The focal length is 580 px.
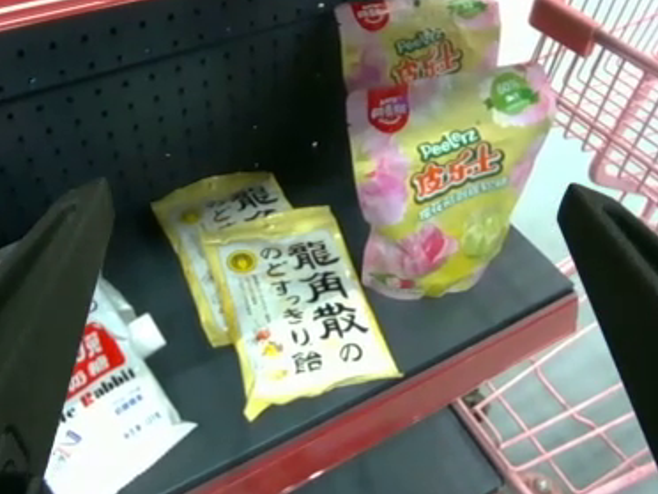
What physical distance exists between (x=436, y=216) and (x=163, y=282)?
262 millimetres

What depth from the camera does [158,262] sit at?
568mm

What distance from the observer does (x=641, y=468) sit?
862 millimetres

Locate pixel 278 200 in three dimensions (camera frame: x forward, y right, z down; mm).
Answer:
(609, -54, -48)

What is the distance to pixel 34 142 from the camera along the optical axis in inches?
19.69

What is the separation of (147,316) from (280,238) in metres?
0.15

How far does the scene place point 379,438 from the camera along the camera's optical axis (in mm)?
524

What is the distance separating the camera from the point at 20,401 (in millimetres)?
83

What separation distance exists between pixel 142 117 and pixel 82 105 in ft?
0.19

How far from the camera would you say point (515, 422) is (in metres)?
0.99

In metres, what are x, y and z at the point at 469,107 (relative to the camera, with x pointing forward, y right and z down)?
(0.466, 0.111, -0.111)

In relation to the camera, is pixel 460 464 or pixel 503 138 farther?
pixel 460 464

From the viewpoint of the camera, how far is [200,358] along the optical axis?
1.652 feet

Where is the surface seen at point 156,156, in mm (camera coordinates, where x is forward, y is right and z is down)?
(574, -174, -91)

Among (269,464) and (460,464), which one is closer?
(269,464)

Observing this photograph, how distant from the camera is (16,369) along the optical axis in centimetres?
8.2

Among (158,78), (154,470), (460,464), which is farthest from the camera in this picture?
(460,464)

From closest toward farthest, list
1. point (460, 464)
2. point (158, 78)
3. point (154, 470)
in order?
point (154, 470) → point (158, 78) → point (460, 464)

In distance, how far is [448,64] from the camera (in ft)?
1.91

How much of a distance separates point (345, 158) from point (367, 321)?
22.6cm

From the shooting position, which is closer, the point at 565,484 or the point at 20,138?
the point at 20,138

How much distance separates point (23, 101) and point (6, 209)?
112 millimetres

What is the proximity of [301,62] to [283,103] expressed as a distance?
4.7 cm
